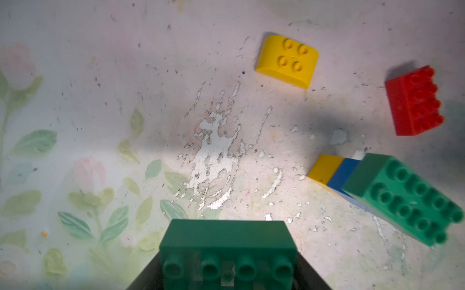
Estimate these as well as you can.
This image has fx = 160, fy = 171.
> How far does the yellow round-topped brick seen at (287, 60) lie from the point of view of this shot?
16.3 cm
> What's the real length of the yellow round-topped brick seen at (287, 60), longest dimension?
6.1 cm
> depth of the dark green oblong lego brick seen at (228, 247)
6.6 cm
